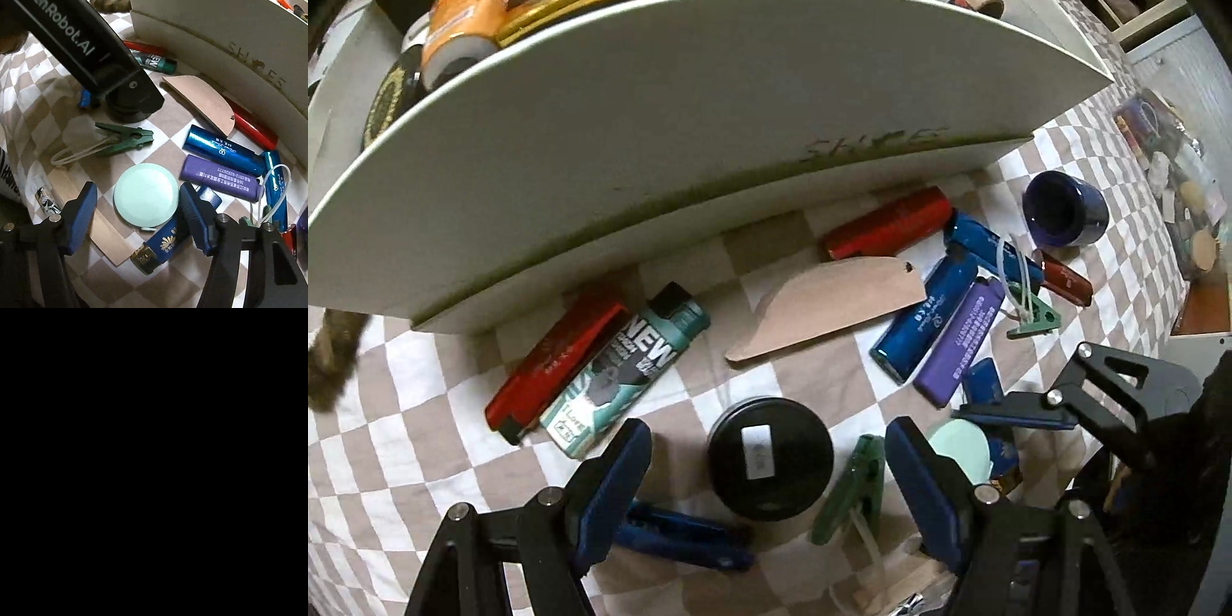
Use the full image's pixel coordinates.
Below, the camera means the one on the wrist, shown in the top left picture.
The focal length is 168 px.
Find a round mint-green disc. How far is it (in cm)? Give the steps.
Pixel: (146, 194)
Endpoints: (123, 219), (170, 172)
Span in the image = sqrt((170 - 123)^2 + (219 - 172)^2) = 66 px
True span ≈ 4.9 cm
Distance from the camera = focal length * true span / span in the image = 168 * 4.9 / 66 = 12.5 cm
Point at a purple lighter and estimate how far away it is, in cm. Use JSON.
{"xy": [220, 176], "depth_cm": 12.0}
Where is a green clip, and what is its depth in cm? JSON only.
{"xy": [124, 140], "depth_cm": 13.8}
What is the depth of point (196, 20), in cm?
12.6
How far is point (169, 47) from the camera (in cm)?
19.0
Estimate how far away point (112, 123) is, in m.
0.157
